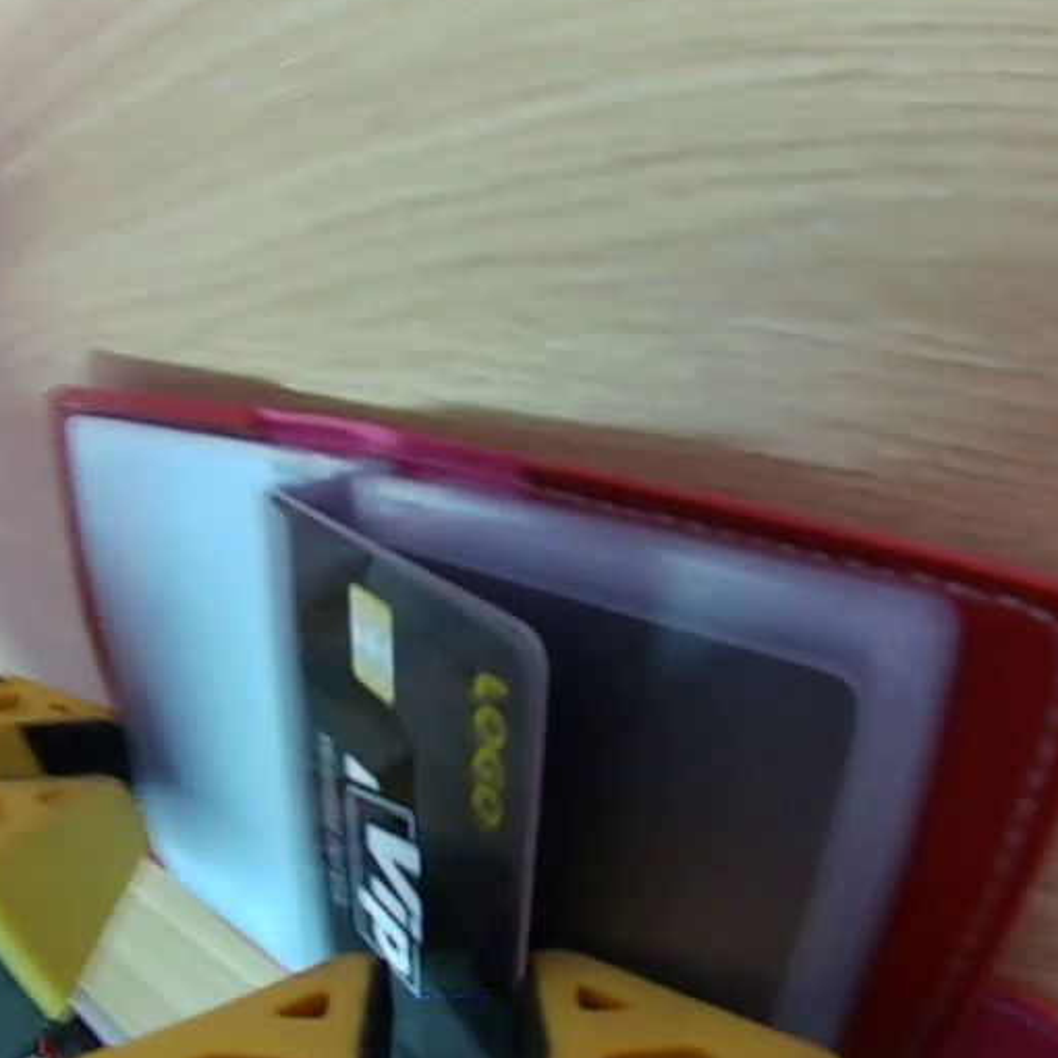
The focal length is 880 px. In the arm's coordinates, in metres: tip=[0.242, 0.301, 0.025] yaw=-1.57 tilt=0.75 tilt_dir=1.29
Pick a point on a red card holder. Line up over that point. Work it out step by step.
Red card holder: at (1013, 673)
Going straight down, the gripper lands at: (474, 981)
Offset right in the picture ≈ 0.045 m
Offset up in the picture ≈ 0.046 m
Picture right, in the arm's axes = (cos(yaw), sin(yaw)) = (cos(-1.57), sin(-1.57)) = (0.001, -1.000)
Picture up, in the arm's axes = (-sin(yaw), cos(yaw)) = (1.000, 0.001)
Move = offset right · picture right + offset up · picture up = 0.045 · (0.001, -1.000) + 0.046 · (1.000, 0.001) = (0.046, -0.045) m
Goal = tip + move = (0.242, 0.301) + (0.046, -0.045) = (0.288, 0.256) m
Length of the move = √(0.046² + (-0.045)²) = 0.064 m
Lined up before moving (within 0.02 m)? 0.064 ≥ 0.02, so no
